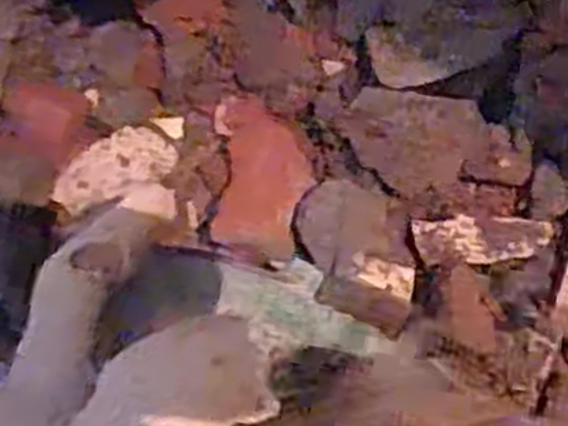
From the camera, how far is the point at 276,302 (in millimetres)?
471

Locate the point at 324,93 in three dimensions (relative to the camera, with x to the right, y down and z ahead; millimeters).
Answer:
(23, -67, 540)

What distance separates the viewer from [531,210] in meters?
0.490

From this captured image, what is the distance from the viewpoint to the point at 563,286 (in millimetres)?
479

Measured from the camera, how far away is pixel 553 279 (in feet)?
1.590

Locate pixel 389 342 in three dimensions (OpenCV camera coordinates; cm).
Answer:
(5.5, 6.6, 49.8)

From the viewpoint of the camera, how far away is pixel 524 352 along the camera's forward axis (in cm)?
48.1

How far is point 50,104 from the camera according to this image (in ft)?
1.845

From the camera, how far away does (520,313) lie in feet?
1.575

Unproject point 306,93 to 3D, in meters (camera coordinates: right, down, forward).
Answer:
(0.013, -0.068, 0.550)

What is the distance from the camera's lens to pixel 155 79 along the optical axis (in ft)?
1.918

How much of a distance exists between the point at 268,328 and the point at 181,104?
0.178 metres

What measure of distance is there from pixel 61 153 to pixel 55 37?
6.4 centimetres

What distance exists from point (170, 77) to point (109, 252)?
267 millimetres

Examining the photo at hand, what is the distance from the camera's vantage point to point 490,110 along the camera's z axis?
0.480 meters
